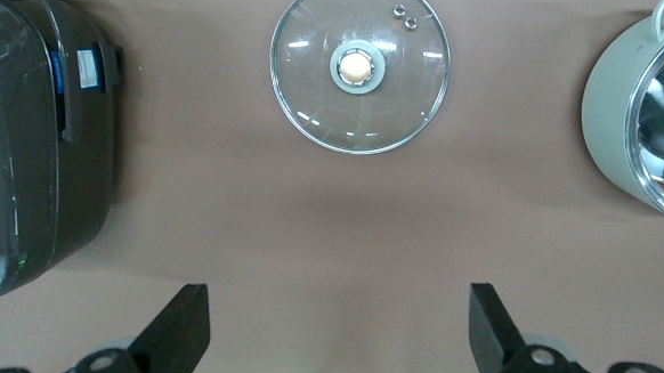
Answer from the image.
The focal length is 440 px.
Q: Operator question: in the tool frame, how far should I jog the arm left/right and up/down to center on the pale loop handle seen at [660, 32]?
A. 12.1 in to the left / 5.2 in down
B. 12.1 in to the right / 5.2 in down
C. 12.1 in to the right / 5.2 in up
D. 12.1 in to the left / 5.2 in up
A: C
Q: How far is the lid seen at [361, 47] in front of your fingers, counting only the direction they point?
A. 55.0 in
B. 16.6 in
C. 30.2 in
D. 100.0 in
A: B
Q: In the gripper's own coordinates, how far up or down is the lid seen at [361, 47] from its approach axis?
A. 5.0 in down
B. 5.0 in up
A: B
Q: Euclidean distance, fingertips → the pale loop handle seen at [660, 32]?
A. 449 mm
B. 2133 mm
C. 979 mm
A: A
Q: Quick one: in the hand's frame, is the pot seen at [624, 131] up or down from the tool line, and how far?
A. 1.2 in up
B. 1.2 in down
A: A
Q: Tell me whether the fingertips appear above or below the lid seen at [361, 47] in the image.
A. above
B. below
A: B
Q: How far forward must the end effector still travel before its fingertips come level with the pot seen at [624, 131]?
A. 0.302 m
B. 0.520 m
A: A
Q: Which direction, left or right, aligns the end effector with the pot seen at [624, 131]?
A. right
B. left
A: A
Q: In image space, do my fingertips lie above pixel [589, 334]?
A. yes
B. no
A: A
